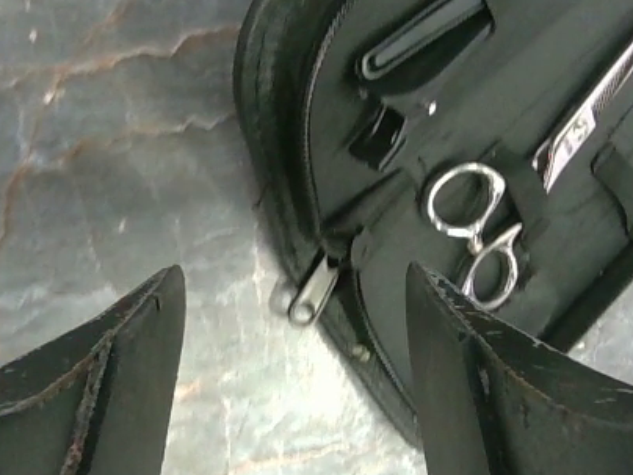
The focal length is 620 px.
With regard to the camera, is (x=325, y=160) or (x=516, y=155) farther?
(x=516, y=155)

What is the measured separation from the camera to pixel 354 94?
15.8cm

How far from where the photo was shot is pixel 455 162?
0.695ft

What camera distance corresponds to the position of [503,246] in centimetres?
22.3

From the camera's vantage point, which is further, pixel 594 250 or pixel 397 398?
pixel 594 250

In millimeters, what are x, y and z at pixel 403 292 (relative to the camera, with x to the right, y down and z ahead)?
(30, 19, 213)

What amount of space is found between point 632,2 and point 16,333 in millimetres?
254

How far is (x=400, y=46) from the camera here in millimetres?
152

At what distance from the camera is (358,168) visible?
0.18 metres

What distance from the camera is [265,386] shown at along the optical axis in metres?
0.19

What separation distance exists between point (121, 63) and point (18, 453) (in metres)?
0.11

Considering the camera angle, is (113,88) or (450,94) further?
(450,94)

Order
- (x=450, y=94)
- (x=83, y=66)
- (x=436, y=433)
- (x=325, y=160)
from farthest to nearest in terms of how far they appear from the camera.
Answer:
(x=450, y=94)
(x=325, y=160)
(x=83, y=66)
(x=436, y=433)

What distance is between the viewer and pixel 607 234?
0.834 feet

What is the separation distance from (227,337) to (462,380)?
0.320 ft

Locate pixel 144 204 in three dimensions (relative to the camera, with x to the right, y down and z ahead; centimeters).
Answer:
(-4.6, -0.9, 16.2)

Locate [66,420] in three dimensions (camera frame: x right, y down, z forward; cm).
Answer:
(-3.1, 2.3, 7.6)

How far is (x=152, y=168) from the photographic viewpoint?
16.1cm

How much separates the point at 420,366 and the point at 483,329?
0.100ft

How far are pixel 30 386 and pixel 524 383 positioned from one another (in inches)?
2.57

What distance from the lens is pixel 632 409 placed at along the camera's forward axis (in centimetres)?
7.3

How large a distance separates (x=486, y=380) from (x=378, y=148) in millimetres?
90

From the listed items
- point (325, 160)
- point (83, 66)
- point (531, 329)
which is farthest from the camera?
point (531, 329)
